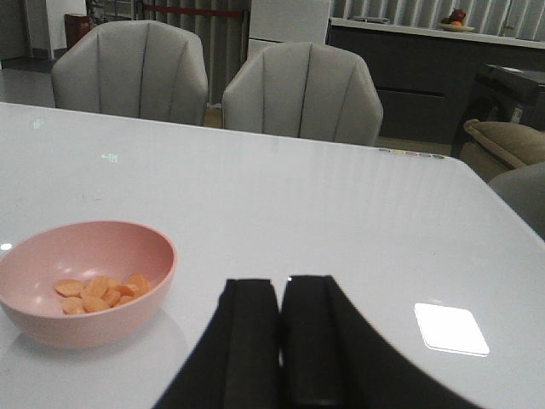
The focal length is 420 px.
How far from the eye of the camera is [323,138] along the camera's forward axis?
1243mm

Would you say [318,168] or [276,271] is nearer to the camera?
[276,271]

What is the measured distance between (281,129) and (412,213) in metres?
0.71

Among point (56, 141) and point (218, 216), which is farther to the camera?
point (56, 141)

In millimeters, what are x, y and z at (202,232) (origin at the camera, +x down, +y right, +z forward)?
(46, -82, 507)

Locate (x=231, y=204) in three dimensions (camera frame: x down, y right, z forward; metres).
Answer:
(0.013, -0.055, 0.583)

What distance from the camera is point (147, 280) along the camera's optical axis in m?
0.38

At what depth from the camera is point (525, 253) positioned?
0.54 m

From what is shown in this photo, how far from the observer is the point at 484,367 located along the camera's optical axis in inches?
13.92

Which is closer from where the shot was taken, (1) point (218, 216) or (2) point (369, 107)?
(1) point (218, 216)

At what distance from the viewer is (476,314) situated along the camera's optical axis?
1.366 ft

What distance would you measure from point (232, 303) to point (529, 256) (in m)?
0.55

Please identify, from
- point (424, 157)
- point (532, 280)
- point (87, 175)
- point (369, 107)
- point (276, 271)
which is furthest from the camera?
point (369, 107)

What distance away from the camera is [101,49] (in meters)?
1.26

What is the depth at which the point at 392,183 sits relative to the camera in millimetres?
707

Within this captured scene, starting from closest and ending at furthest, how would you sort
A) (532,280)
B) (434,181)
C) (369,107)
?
(532,280)
(434,181)
(369,107)

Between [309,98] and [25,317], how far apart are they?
3.504 feet

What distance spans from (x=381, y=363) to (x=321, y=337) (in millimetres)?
14

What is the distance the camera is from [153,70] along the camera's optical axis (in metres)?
1.28

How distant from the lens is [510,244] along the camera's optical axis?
55.3cm

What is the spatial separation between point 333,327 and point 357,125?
1.12 m

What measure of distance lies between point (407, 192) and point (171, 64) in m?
0.87

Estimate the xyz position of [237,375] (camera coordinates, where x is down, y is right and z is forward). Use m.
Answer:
(0.032, -0.006, 0.075)
